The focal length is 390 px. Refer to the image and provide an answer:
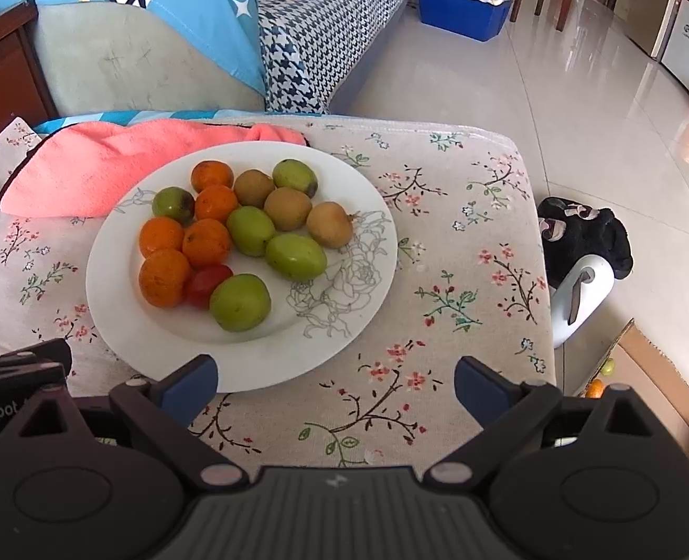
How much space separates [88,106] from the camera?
398 millimetres

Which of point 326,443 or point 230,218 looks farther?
point 230,218

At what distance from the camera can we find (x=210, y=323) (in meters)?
0.213

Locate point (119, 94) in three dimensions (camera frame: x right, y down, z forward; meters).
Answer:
(-0.274, -0.225, 0.379)

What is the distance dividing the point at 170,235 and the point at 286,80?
1.052 ft

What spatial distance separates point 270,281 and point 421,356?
0.326 ft

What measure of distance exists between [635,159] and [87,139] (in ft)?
4.442

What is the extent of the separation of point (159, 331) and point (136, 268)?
5.4 centimetres

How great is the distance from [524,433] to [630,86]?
2.067 meters

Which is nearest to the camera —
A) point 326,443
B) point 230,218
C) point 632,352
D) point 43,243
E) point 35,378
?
point 35,378

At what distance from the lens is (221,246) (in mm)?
221

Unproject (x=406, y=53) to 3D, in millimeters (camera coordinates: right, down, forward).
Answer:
(226, -802, 1212)

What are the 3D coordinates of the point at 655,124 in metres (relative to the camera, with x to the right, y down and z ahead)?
(1.291, -0.628, 1.133)

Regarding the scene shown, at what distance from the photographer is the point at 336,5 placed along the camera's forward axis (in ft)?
1.957

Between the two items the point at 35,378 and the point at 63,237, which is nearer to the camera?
the point at 35,378

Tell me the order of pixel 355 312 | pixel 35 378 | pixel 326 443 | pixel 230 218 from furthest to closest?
pixel 230 218 → pixel 355 312 → pixel 326 443 → pixel 35 378

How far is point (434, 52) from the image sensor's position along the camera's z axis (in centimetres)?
124.6

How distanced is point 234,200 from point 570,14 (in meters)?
3.162

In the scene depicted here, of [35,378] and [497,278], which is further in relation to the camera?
[497,278]

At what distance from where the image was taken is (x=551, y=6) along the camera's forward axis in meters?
1.823

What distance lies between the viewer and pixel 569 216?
643 mm

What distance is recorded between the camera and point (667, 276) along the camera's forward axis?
673 millimetres

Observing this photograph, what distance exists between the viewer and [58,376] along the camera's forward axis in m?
0.098
